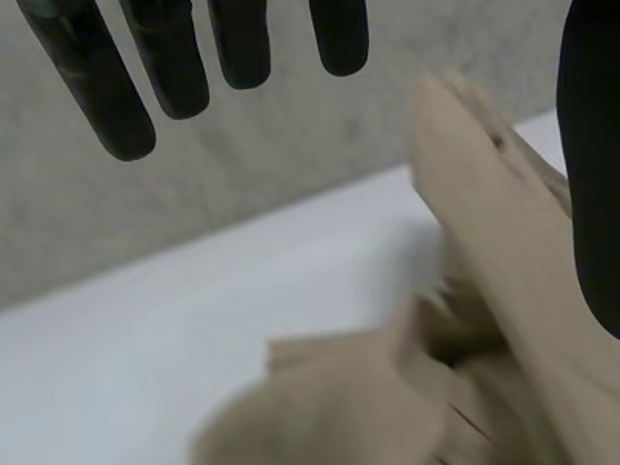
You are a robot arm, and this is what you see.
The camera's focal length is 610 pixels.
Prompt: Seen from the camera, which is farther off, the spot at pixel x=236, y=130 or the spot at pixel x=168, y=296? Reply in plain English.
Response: It would be the spot at pixel x=236, y=130.

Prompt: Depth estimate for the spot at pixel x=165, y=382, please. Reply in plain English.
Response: Estimated at 537 mm.

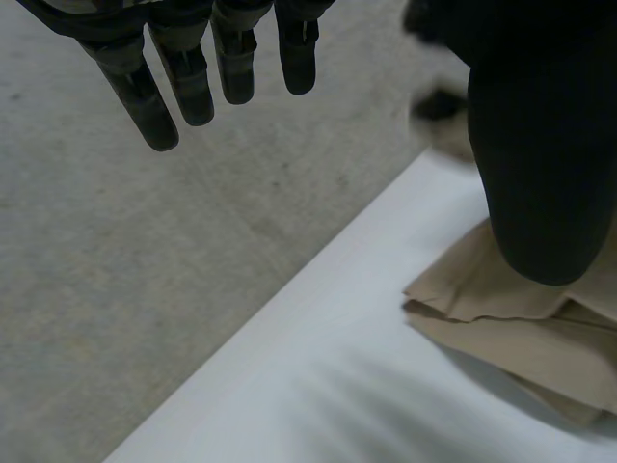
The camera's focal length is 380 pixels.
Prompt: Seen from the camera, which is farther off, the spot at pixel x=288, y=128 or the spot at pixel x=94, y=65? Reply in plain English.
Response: It would be the spot at pixel x=288, y=128.

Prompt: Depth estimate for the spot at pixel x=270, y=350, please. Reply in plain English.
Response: Estimated at 554 mm.

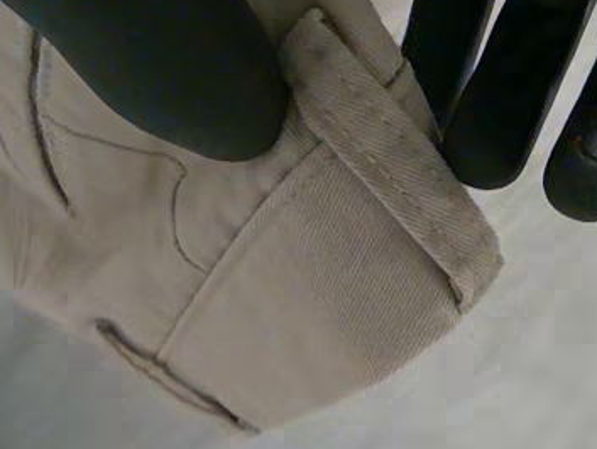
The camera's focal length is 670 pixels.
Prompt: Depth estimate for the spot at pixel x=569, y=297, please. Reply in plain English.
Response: Estimated at 544 mm.

